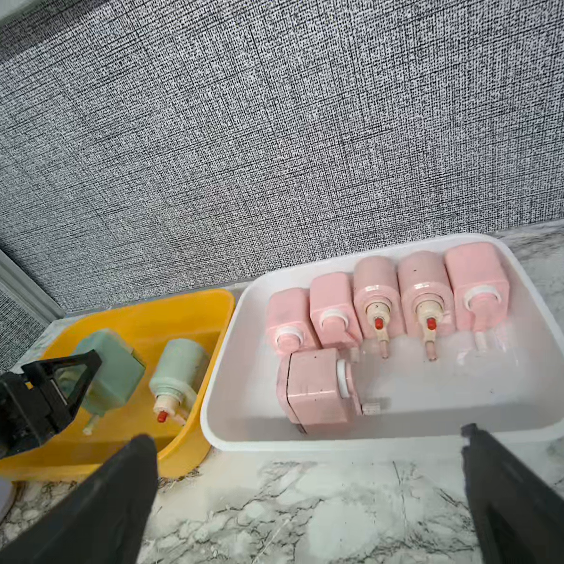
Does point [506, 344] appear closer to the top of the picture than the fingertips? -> Yes.
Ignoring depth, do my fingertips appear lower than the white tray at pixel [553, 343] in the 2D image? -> Yes.
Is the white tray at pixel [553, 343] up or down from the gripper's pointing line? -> It's down in the gripper's frame.
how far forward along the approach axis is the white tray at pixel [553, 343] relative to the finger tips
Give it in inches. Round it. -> 6in from the fingertips.
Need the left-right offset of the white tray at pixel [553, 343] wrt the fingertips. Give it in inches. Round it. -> My estimate is 8in right.
